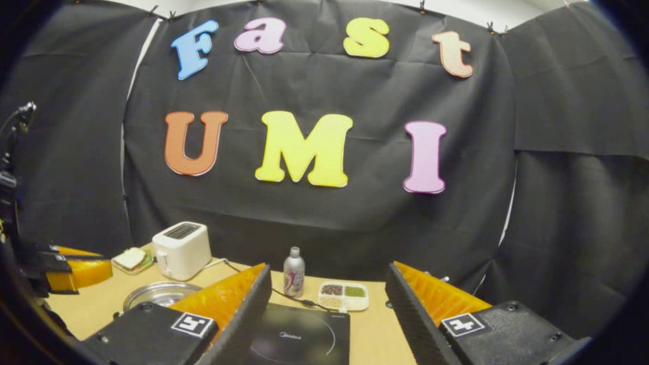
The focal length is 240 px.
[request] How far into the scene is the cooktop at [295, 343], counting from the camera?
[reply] 39.3 centimetres
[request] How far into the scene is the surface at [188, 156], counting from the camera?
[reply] 86.2 centimetres
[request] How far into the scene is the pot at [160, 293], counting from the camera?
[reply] 44.0 centimetres
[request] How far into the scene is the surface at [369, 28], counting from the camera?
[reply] 81.6 centimetres
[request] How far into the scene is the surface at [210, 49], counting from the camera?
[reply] 84.1 centimetres
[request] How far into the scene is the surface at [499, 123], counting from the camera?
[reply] 75.3 centimetres
